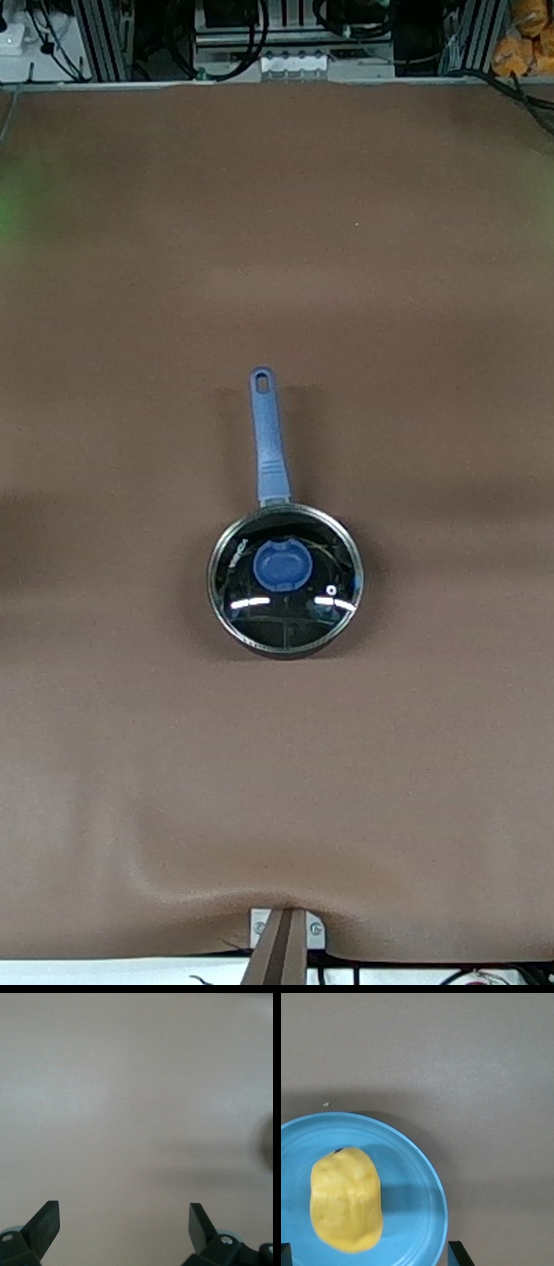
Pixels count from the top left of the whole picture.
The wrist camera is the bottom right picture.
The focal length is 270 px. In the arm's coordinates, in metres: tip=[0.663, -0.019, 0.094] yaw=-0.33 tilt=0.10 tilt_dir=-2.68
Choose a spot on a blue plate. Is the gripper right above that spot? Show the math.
Blue plate: pixel (412, 1211)
Where the gripper would land: (379, 1208)
Offset right in the image ≈ 0.030 m
Offset up in the image ≈ -0.015 m
Image right, in the arm's axes = (cos(yaw), sin(yaw)) = (cos(-0.33), sin(-0.33)) = (0.946, -0.324)
Image up, in the arm's axes = (-sin(yaw), cos(yaw)) = (0.324, 0.946)
Move = offset right * image right + offset up * image up = 0.030 * (0.946, -0.324) + (-0.015) * (0.324, 0.946) = (0.024, -0.024) m
Target = tip + move = (0.663, -0.019) + (0.024, -0.024) = (0.687, -0.043) m
Length of the move = sqrt(0.024^2 + (-0.024)^2) = 0.034 m
Lined up (within 0.02 m)? 0.034 >= 0.02, so no
